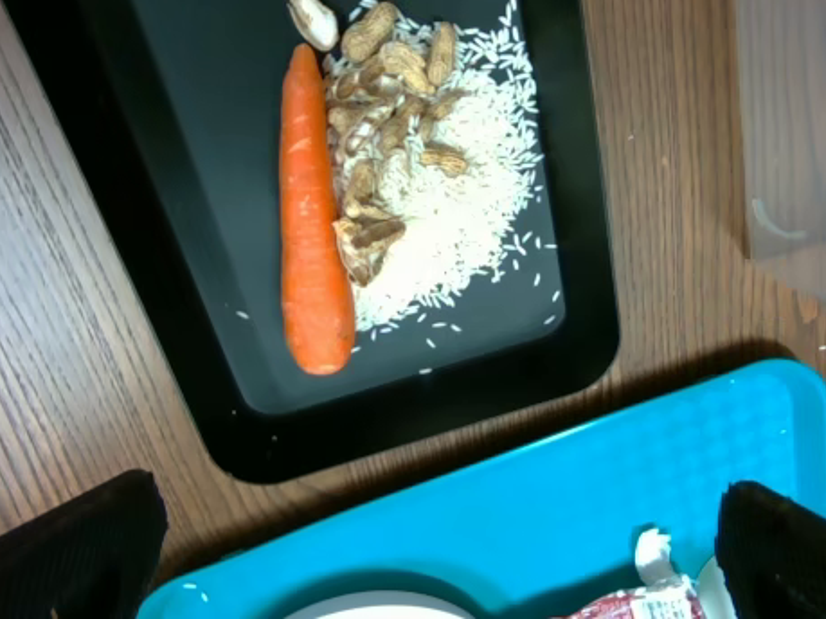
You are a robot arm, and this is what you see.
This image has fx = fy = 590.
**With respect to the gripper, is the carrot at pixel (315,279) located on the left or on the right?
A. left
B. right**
A.

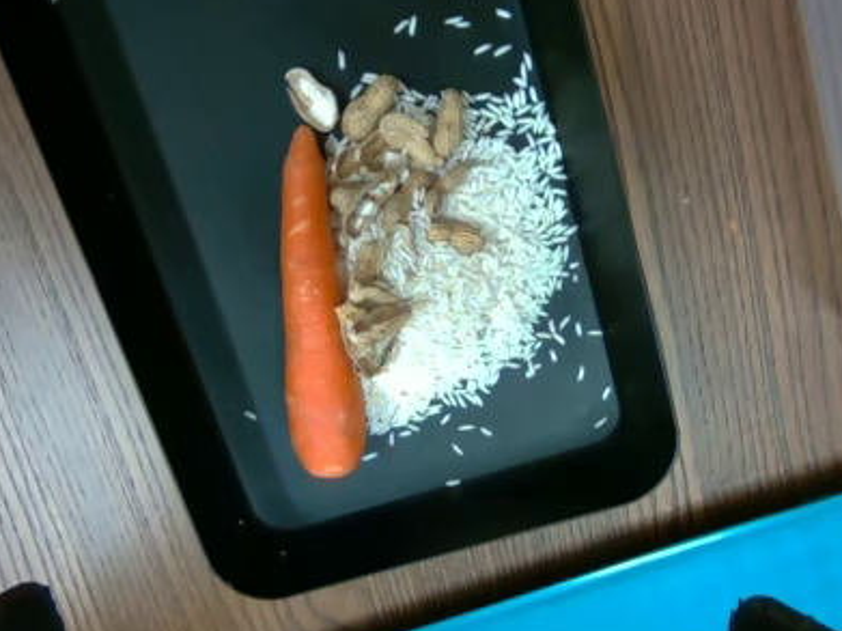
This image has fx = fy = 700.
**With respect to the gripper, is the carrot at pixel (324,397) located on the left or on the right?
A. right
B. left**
B.

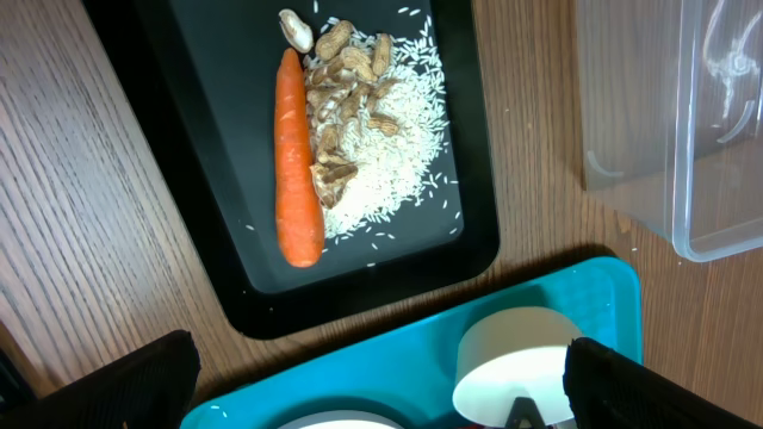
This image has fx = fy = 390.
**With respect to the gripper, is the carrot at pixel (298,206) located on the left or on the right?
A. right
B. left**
B.

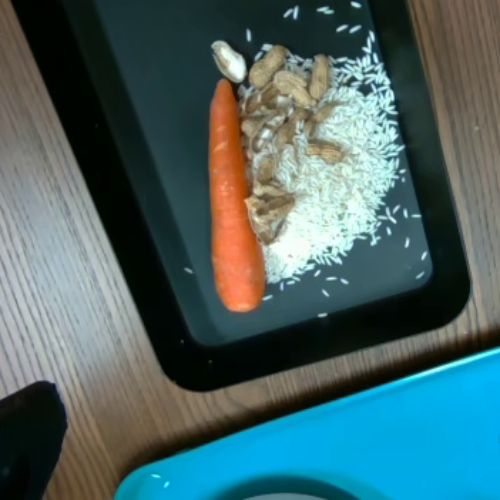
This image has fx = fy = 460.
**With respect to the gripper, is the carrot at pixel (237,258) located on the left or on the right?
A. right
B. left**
B.

